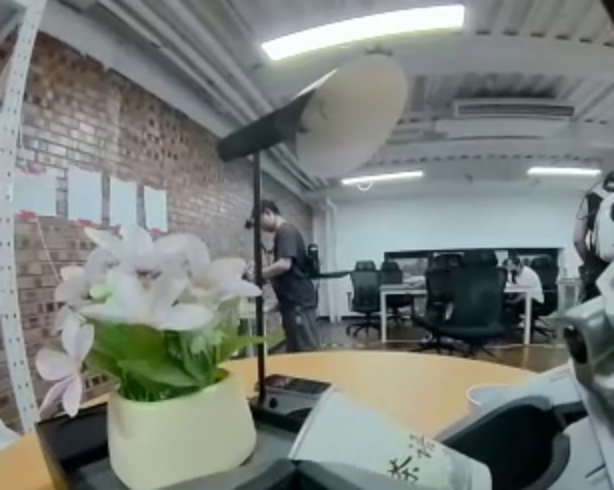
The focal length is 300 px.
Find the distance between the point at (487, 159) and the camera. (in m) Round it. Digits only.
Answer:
4.6
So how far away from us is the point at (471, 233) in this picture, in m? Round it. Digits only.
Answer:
4.7
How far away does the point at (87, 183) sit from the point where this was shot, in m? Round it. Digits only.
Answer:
1.4
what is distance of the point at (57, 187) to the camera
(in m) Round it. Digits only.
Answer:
1.2
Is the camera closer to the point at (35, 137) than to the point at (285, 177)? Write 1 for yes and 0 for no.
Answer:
1
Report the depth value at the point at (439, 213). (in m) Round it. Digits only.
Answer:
4.8
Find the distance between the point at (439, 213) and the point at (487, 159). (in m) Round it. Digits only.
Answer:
1.2
